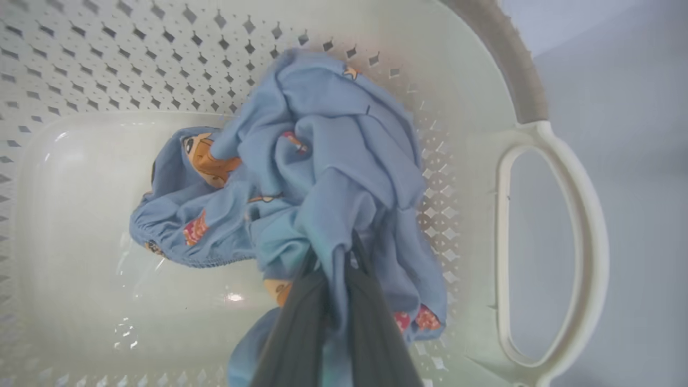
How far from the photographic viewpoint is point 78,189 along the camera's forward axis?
0.171 meters

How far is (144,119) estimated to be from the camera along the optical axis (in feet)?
0.547

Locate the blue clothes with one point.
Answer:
(322, 162)

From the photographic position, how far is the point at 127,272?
0.179 meters

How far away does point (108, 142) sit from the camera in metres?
0.168

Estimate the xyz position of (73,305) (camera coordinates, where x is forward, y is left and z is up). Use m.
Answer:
(0.166, 0.182, -0.080)

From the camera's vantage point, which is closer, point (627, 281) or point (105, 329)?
point (105, 329)

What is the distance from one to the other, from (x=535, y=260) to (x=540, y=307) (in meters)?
0.055

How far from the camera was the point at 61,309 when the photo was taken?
164 mm

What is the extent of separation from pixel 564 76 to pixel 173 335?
1.657ft

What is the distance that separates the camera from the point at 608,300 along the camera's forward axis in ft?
1.106

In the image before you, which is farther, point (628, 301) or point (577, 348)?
point (628, 301)

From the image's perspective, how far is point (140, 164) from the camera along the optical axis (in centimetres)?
18.3

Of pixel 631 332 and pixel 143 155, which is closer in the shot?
pixel 143 155

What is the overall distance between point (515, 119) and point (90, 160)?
0.245 m

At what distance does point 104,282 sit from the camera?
0.174 metres

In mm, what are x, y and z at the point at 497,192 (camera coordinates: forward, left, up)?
(108, -64, -2)
